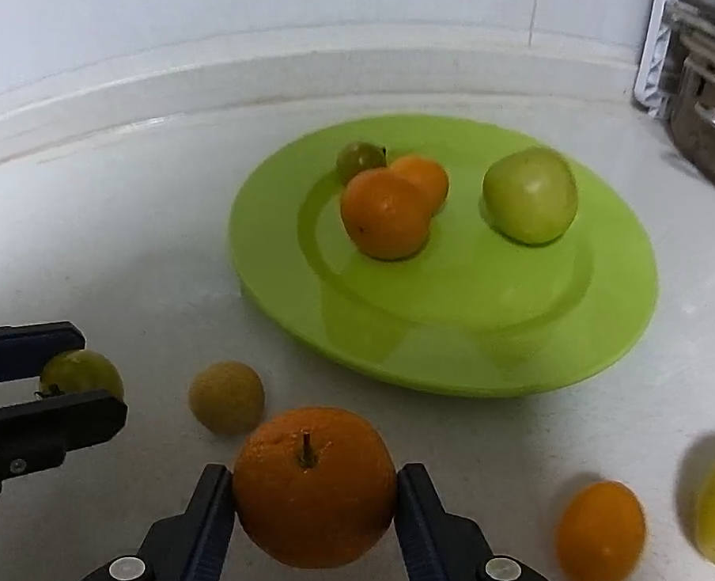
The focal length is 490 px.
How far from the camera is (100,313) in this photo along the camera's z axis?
218 millimetres

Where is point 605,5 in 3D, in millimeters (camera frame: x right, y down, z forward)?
(243, -279, 369)

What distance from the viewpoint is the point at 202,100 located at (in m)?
0.374

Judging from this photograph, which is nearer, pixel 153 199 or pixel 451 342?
pixel 451 342

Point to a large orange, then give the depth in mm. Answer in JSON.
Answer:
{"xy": [315, 486], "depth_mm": 96}

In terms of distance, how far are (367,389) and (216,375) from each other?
0.059 meters

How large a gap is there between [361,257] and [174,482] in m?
0.134

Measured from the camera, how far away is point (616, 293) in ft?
0.685

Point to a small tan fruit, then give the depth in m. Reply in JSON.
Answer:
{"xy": [226, 396], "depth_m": 0.162}

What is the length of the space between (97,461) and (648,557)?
0.213m

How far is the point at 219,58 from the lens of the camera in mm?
358

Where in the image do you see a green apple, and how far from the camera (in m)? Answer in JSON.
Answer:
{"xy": [531, 195], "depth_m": 0.222}

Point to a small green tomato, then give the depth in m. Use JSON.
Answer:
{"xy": [86, 373], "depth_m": 0.131}

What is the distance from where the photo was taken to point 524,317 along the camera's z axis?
20.9cm

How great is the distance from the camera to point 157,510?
0.489 ft

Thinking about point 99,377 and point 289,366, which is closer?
point 99,377

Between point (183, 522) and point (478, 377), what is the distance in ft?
0.389

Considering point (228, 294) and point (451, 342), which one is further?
point (228, 294)

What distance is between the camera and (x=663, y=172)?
1.095 ft

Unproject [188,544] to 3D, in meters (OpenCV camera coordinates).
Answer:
(-0.031, 0.046, 0.077)

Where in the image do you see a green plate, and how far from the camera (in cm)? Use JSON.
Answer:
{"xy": [616, 308], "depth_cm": 20.0}

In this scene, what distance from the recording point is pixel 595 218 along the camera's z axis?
0.251 meters
